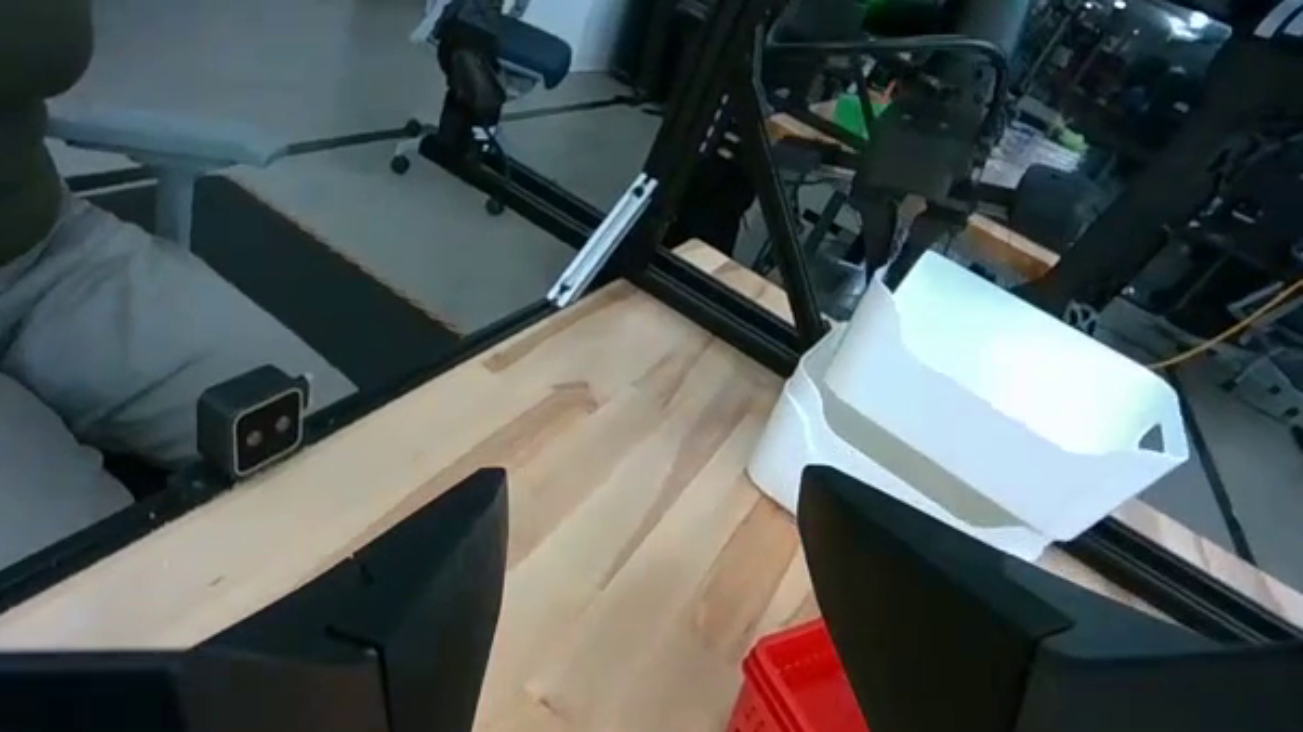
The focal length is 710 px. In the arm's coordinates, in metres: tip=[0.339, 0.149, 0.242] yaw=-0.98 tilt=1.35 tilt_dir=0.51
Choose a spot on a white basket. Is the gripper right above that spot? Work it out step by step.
White basket: pixel (968, 403)
Spot straight below the gripper: below the picture
Error right in the picture: about 0.246 m
Error up in the picture: about 0.258 m
Picture right, in the arm's axes = (cos(yaw), sin(yaw)) = (cos(-0.98), sin(-0.98)) = (0.557, -0.830)
Picture up, in the arm's axes = (-sin(yaw), cos(yaw)) = (0.830, 0.557)
Move = error right * picture right + error up * picture up = 0.246 * (0.557, -0.830) + 0.258 * (0.830, 0.557) = (0.351, -0.060) m
Goal = tip + move = (0.339, 0.149) + (0.351, -0.060) = (0.690, 0.089) m
Length of the move = sqrt(0.351^2 + (-0.060)^2) = 0.356 m
Lined up (within 0.02 m)? 0.356 >= 0.02, so no
